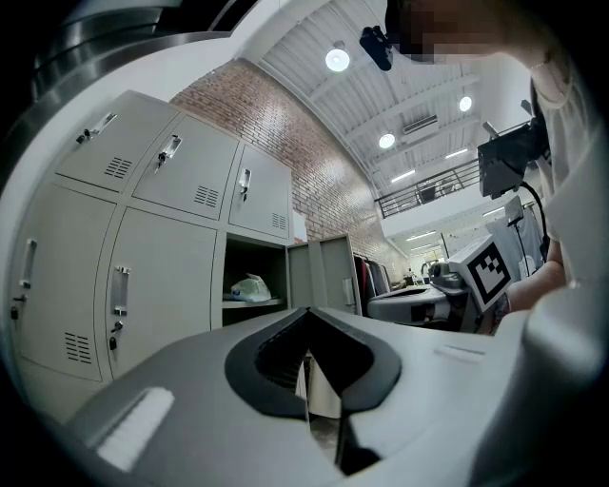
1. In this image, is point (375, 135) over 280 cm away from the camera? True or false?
true
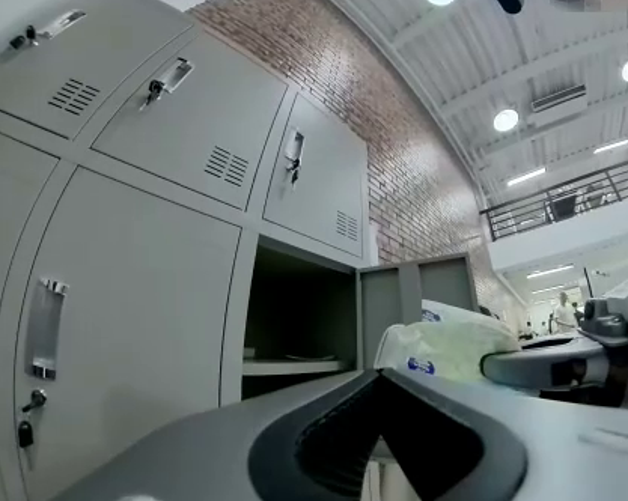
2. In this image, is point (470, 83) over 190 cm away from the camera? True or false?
true
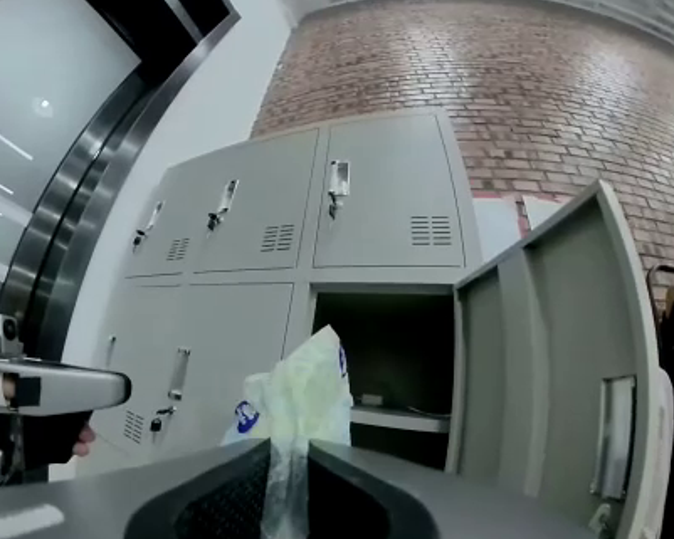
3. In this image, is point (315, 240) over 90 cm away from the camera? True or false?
false
